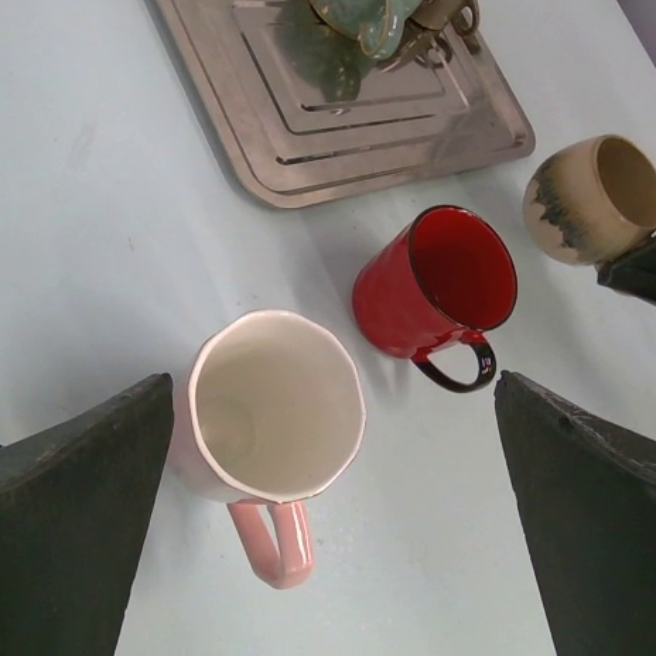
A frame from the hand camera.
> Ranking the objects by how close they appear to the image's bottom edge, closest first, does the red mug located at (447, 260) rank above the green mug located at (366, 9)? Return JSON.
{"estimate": "yes"}
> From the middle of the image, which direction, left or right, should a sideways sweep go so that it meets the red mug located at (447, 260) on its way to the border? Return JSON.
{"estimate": "right"}
